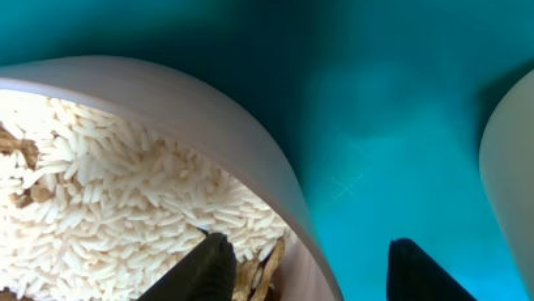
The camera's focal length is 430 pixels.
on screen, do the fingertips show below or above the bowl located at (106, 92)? Below.
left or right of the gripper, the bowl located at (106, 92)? Left.
